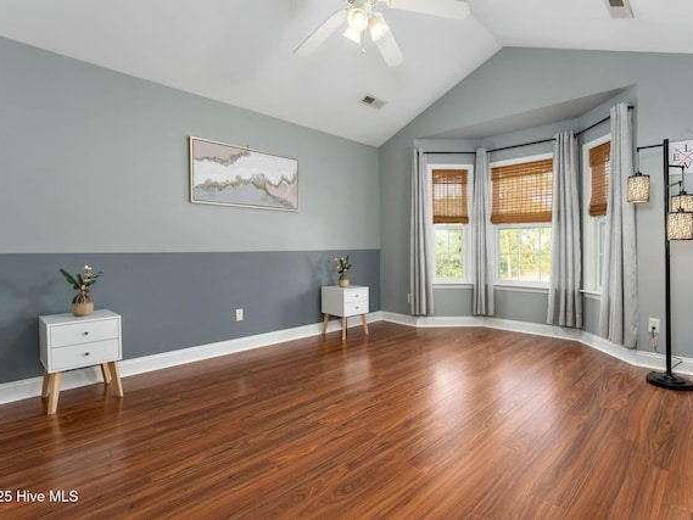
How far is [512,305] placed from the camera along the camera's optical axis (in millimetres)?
4892

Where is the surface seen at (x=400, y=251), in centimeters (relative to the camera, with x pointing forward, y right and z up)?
(544, 76, 12)

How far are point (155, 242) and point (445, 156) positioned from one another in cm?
369

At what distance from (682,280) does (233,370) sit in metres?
3.91

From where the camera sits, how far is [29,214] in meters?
2.90

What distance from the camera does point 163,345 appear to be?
357 cm

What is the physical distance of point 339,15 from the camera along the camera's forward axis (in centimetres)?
257

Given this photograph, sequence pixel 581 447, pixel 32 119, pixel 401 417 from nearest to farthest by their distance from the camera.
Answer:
1. pixel 581 447
2. pixel 401 417
3. pixel 32 119

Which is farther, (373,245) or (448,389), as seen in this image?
(373,245)

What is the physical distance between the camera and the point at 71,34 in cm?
288

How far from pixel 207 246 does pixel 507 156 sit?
3.77 metres

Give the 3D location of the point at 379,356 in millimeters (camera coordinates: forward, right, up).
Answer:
(3881, 334, -968)

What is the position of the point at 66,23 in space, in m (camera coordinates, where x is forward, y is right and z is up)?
(2.80, -1.99, 1.68)

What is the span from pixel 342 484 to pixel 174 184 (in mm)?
2984

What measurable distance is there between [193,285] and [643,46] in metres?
4.55

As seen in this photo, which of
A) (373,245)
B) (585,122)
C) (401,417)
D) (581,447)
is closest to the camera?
(581,447)

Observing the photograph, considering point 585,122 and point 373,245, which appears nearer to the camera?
point 585,122

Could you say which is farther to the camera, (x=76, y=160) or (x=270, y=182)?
(x=270, y=182)

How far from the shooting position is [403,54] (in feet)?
13.1

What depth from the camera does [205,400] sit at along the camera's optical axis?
2826 millimetres

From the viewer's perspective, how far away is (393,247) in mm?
5515

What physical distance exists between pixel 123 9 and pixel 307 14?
137cm

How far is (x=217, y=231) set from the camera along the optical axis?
12.9 feet
